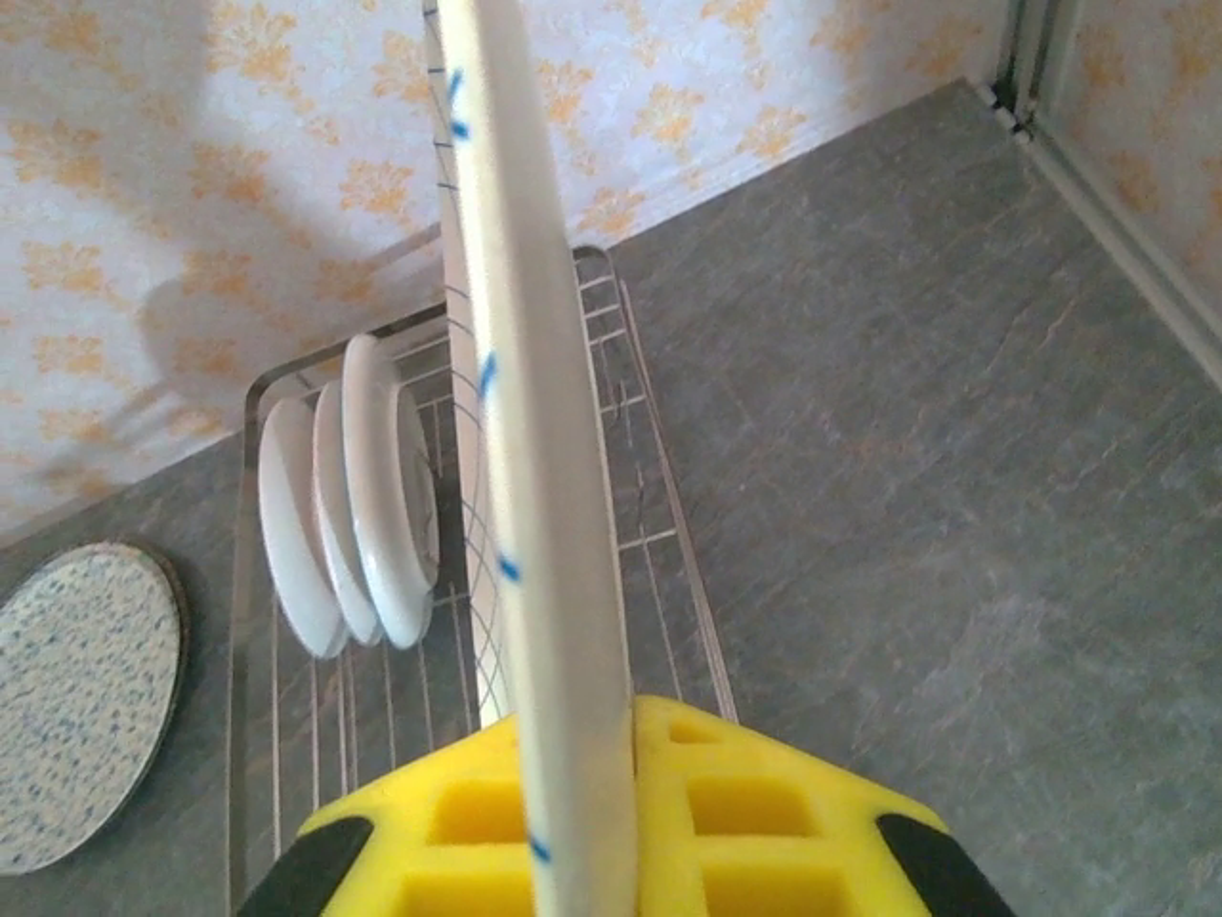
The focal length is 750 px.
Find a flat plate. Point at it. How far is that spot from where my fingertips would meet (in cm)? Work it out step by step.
Where the fingertips would meet: pixel (621, 733), depth ≈ 9.3 cm
Flat plate: pixel (77, 688), depth ≈ 63.0 cm
Ahead = object depth - fingertip depth = 63.0 - 9.3 = 53.7 cm
Right of the fingertips ≈ -46.2 cm
Down from the fingertips ≈ 16.6 cm
Straight-line distance = sqrt(ahead^2 + right^2 + down^2) = sqrt(53.7^2 + (-46.2)^2 + 16.6^2) = 72.8 cm
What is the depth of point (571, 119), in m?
0.54
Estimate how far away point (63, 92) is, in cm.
42.3
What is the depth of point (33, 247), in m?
0.50
